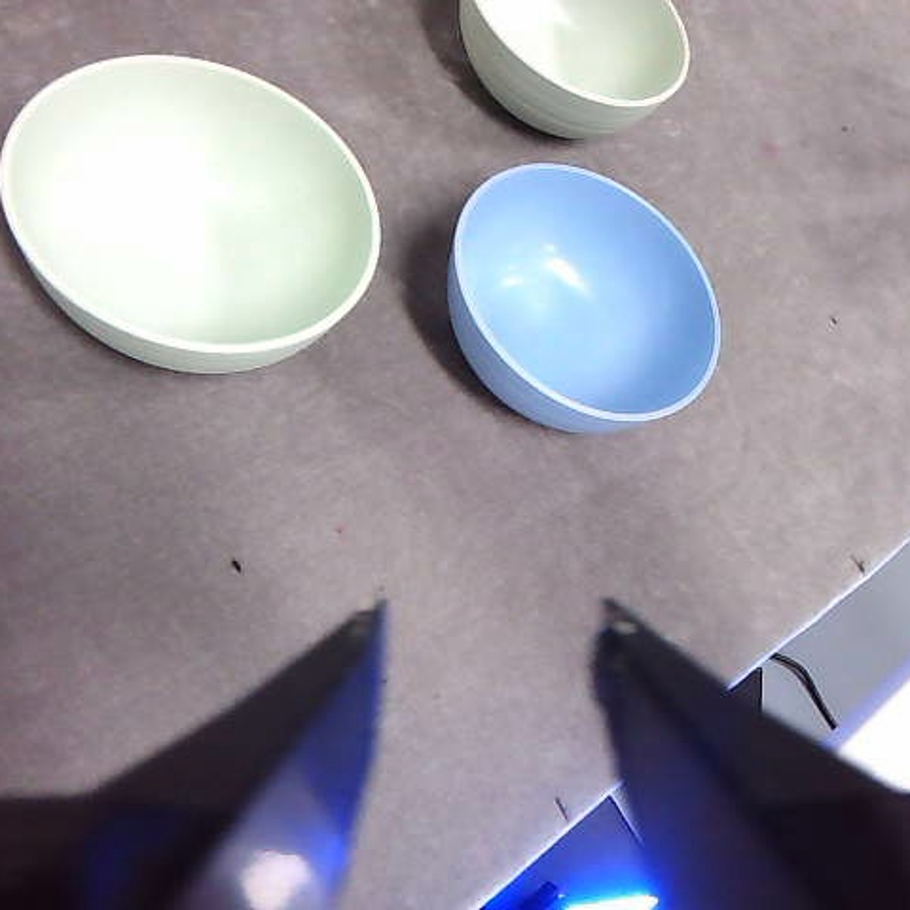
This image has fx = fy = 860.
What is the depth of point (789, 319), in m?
0.527
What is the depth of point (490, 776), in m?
0.111
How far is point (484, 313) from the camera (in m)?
0.419
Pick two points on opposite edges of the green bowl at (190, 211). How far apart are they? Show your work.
Physical span: about 13.7 cm
Edge pixels: (58, 80), (315, 338)
Apparent span = sqrt((315 - 58)^2 + (338 - 80)^2) = 364 px
